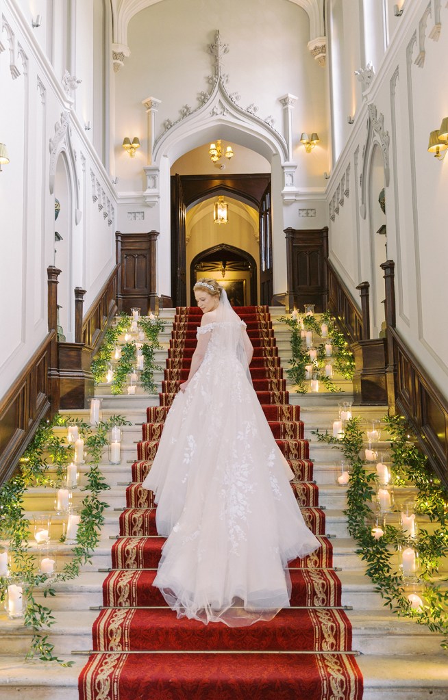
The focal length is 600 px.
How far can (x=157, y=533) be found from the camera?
4.05 m

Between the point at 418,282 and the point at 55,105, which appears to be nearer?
the point at 418,282

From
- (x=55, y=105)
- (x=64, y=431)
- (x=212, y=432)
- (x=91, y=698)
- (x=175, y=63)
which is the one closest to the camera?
(x=91, y=698)

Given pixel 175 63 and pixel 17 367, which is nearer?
pixel 17 367

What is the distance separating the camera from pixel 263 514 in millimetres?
3197

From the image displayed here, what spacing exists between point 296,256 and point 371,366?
502 cm

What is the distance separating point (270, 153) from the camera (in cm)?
1098

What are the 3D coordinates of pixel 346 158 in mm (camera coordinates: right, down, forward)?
(1781, -2778, 8734)

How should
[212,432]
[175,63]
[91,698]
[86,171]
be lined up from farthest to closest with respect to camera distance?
[175,63] > [86,171] > [212,432] > [91,698]

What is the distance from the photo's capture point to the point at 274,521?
10.6 ft

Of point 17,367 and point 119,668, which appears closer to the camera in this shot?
point 119,668

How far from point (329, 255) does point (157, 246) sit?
3.00 metres

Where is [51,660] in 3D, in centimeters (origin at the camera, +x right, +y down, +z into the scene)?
(-87, 157, 305)

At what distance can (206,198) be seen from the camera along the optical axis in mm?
14953

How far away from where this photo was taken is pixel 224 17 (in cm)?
1095

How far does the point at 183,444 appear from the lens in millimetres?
3590

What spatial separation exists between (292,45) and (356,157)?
4.11 metres

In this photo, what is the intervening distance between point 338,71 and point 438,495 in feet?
26.1

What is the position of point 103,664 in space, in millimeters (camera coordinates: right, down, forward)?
(-606, 1579, 3021)

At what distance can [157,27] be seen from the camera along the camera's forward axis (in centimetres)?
1096

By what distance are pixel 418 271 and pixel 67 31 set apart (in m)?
5.40

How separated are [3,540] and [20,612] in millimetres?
517

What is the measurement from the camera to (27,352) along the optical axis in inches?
209
